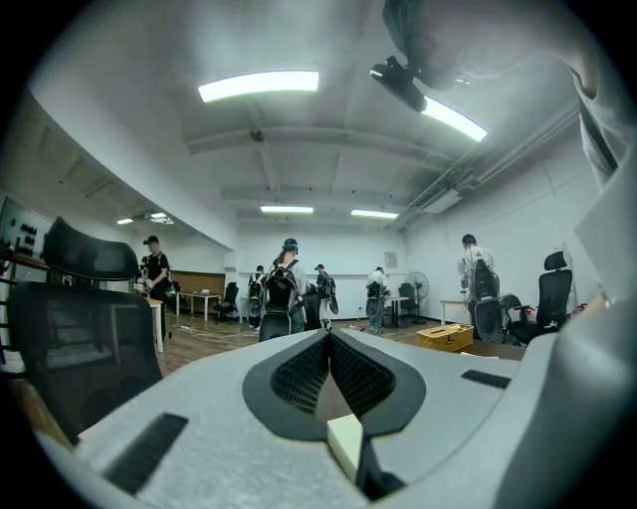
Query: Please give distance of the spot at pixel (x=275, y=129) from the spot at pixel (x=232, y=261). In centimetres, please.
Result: 381.5 cm
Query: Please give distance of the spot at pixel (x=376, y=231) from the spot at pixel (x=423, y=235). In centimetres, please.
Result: 151.1 cm
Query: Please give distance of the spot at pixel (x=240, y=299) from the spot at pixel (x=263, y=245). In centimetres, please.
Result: 183.3 cm
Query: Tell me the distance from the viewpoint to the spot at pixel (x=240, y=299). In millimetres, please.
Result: 4089 mm
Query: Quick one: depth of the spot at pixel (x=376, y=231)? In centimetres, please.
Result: 494.1 cm
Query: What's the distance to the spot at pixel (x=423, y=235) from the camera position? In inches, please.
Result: 160.4 in
